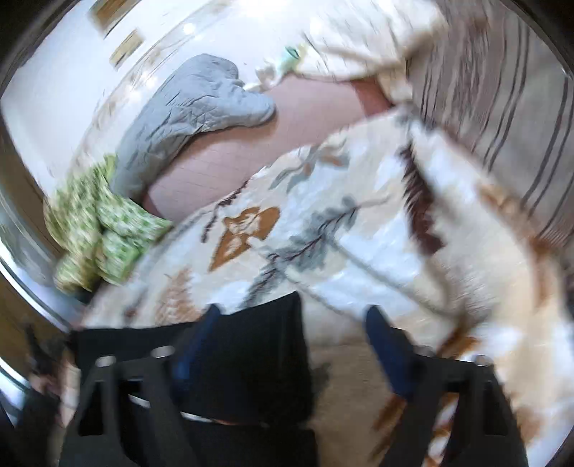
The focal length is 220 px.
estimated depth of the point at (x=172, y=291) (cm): 32.8
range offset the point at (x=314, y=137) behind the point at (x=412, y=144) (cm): 20.3
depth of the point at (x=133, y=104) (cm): 57.2
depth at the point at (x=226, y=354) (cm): 19.1
